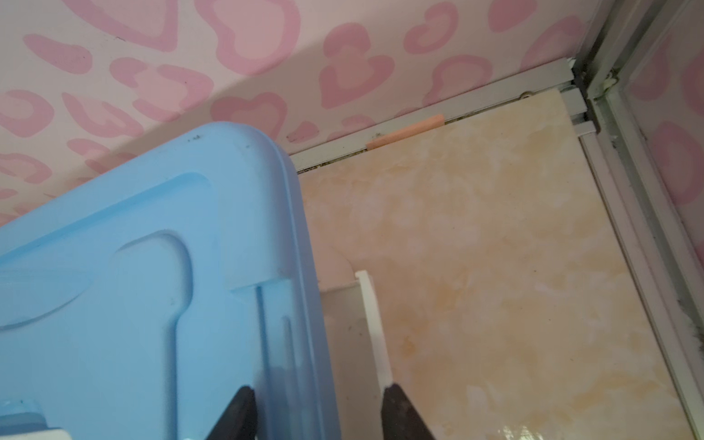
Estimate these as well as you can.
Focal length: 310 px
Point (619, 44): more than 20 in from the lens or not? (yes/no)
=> No.
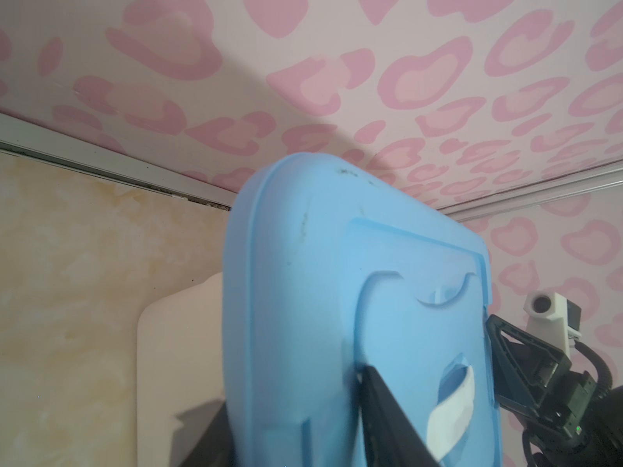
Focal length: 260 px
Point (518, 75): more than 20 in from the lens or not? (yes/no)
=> No.
